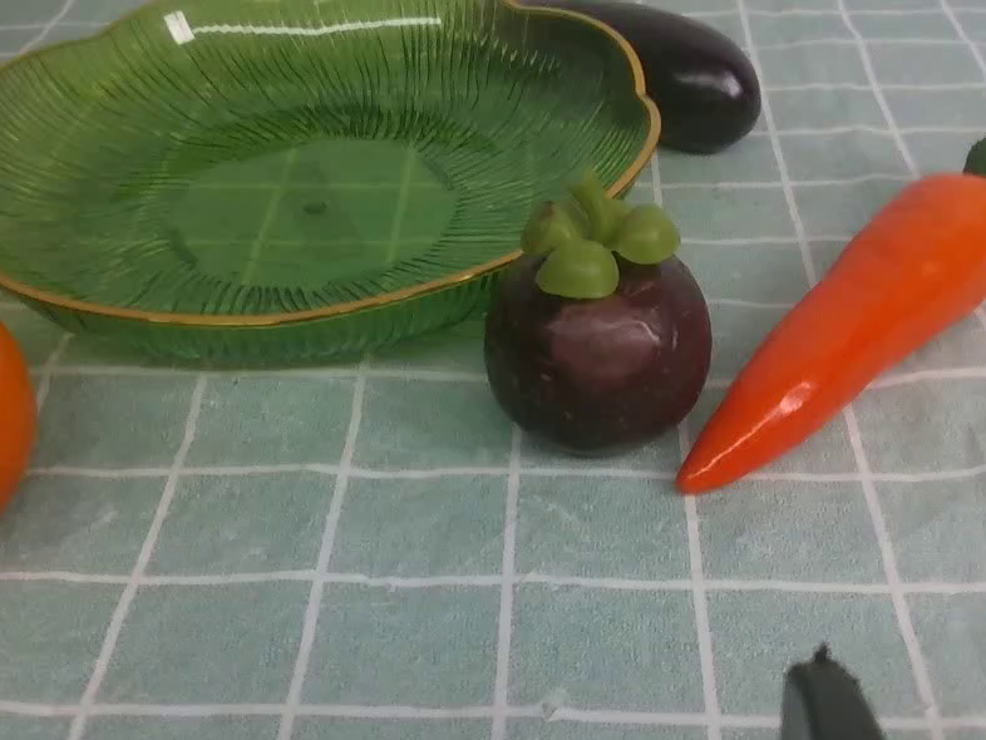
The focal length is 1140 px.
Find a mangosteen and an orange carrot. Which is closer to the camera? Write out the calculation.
Mangosteen: at (600, 343), depth ≈ 28.8 cm
Orange carrot: at (928, 255), depth ≈ 32.8 cm
Compare the depths: 28.8 < 32.8
Closer: mangosteen
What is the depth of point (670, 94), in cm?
43.4
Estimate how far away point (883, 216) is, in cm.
34.6
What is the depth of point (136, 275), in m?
0.396
